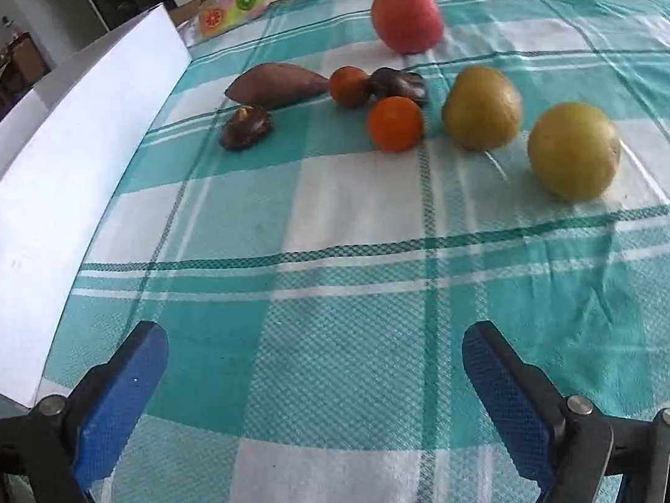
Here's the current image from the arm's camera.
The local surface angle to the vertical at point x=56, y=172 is 3°.
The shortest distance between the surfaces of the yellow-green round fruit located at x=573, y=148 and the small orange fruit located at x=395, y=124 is 3 in.
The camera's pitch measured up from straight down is 39°.
